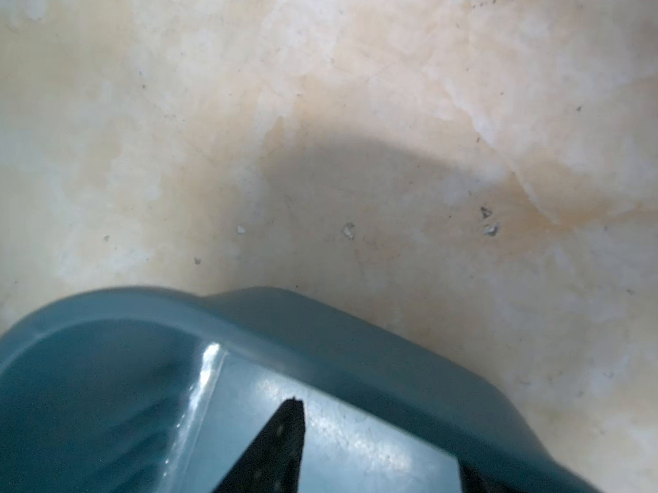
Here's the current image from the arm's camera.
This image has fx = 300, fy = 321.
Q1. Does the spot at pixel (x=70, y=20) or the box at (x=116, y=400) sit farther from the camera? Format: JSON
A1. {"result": "spot at pixel (x=70, y=20)"}

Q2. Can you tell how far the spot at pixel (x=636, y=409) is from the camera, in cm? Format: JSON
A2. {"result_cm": 9.5}

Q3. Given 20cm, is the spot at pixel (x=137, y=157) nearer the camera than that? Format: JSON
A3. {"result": true}

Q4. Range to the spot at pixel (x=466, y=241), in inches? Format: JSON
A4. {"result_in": 4.2}

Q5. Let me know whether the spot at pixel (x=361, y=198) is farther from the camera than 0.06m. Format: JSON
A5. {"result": true}

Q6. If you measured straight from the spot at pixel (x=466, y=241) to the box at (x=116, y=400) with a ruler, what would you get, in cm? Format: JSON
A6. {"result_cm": 12.7}

